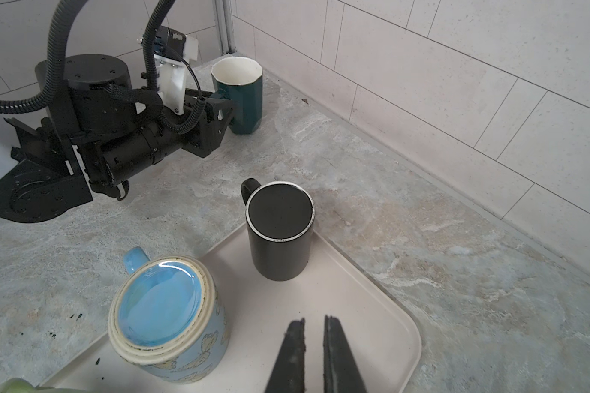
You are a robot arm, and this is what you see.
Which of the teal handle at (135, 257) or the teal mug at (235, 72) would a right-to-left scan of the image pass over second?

the teal handle

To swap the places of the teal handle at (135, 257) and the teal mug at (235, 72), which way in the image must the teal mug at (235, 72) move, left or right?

left

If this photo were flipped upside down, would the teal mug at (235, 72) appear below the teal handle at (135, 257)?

yes

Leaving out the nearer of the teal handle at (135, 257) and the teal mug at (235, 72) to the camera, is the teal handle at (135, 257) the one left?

no

